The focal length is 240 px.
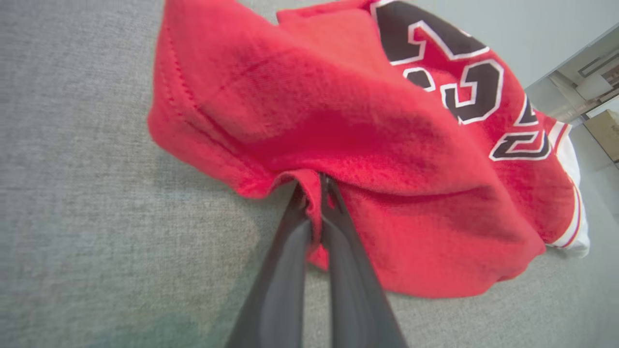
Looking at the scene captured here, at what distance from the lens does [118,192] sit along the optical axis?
3.58 inches

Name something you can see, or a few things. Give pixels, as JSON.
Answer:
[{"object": "garment", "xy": [348, 121]}]

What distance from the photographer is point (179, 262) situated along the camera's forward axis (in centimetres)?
9.0

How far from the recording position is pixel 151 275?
0.278 feet

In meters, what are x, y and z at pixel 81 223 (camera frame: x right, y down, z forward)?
(-0.083, 0.021, 0.082)

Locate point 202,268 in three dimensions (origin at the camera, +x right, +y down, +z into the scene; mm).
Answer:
(-42, 40, 93)

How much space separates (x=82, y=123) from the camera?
96 millimetres

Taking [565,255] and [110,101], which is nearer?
[110,101]

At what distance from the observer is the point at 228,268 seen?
0.316 feet

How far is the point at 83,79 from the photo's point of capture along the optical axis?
0.340 feet

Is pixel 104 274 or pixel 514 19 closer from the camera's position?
pixel 104 274

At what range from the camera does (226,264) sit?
0.097 m

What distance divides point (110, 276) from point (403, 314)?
13.0 cm

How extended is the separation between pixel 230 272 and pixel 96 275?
4.6 centimetres

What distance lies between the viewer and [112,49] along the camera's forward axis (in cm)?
11.6

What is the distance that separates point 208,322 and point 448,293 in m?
0.122

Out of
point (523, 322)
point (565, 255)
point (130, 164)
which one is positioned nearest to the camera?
point (130, 164)

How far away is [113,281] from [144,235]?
1.7cm
